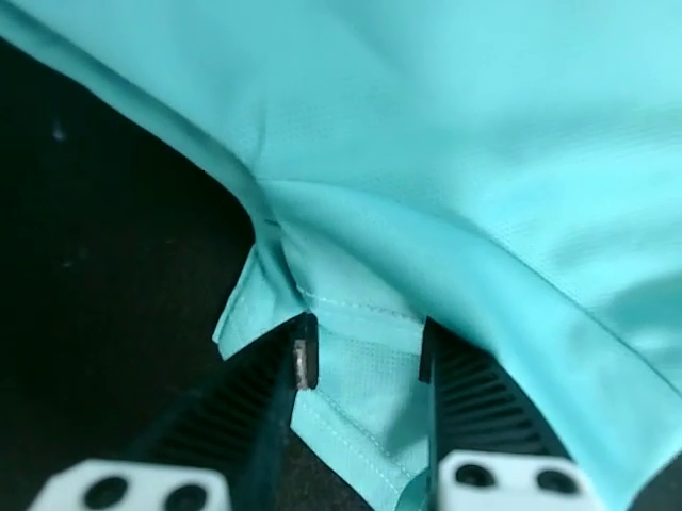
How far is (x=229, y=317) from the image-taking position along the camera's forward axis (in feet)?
0.470

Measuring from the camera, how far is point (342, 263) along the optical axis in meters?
0.134

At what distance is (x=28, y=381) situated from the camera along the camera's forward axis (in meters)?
0.148

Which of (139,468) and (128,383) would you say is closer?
(139,468)

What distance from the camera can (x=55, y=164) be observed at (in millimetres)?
130

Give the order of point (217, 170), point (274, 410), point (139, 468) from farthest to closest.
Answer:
1. point (217, 170)
2. point (274, 410)
3. point (139, 468)

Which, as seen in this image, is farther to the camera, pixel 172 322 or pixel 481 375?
pixel 172 322

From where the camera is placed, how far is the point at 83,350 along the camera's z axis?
0.477 feet

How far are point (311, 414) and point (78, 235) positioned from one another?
0.281 feet

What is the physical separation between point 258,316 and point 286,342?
0.026 metres

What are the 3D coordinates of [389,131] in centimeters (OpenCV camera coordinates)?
(1.1, -3.3, 12.9)

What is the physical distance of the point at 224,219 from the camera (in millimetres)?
136

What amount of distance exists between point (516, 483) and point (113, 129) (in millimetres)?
124

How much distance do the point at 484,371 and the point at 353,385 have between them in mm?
51

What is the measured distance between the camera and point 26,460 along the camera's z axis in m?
0.156

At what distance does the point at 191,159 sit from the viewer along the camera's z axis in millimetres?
129

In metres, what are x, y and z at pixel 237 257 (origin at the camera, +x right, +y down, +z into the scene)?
(-0.032, 0.000, 0.138)

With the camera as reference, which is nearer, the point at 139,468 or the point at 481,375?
the point at 139,468

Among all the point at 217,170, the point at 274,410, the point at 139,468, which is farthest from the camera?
the point at 217,170

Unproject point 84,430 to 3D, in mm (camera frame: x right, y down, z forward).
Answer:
(-84, 56, 153)

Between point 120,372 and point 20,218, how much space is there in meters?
0.053

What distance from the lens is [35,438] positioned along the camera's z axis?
15.3 centimetres

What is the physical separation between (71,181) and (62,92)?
0.076ft
